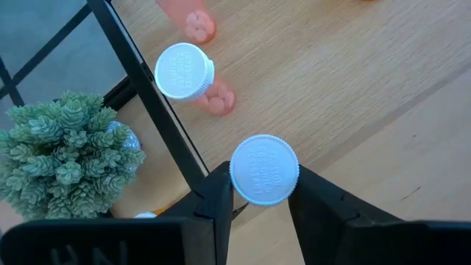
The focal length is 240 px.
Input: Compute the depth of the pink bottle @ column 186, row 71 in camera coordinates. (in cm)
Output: 11.1 cm.
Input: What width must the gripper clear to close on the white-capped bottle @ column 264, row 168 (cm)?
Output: 2.6 cm.
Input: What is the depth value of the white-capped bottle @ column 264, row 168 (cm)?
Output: 9.0 cm.
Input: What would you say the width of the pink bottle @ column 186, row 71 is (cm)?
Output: 2.4 cm.
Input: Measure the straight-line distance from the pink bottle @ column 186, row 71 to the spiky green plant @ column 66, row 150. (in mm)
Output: 195 mm.
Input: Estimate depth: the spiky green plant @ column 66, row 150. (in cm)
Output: 23.3 cm.
